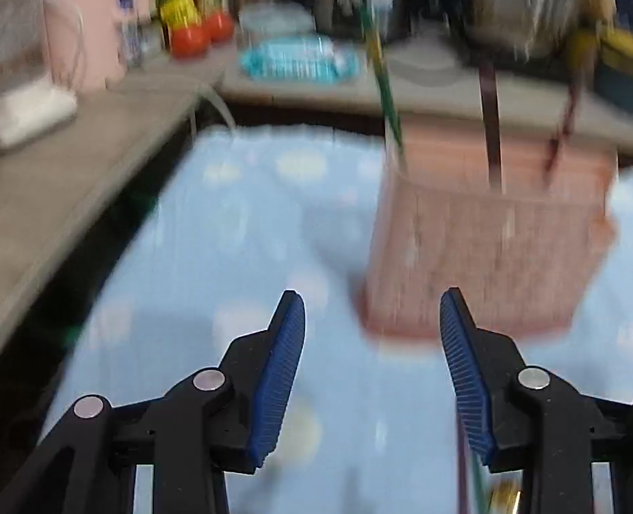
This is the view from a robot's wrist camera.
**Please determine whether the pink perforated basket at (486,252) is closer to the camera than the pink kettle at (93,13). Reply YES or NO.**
YES

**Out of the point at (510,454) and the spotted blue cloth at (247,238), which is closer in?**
point at (510,454)

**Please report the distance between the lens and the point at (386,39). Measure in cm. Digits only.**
84.4

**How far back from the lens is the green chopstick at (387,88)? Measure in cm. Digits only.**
23.7

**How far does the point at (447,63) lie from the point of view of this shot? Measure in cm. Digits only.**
79.8

